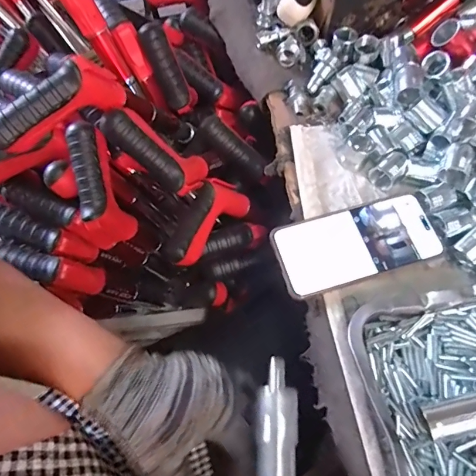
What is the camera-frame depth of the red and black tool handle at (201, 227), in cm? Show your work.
Opposite edges: (234, 187), (173, 263)
Actual span across the line of sight ≈ 11.8 cm
Span in pixels = √((234 - 173)² + (263 - 187)²) = 97 px
Focal length ≈ 410 px
Distance from the camera = focal length × actual span / span in pixels = 410 × 11.8 / 97 = 49.9 cm
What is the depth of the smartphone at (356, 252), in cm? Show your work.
Opposite edges: (281, 271), (431, 222)
Actual span across the line of sight ≈ 15.5 cm
Span in pixels = √((431 - 281)² + (271 - 222)²) = 158 px
Distance from the camera = focal length × actual span / span in pixels = 410 × 15.5 / 158 = 40.2 cm
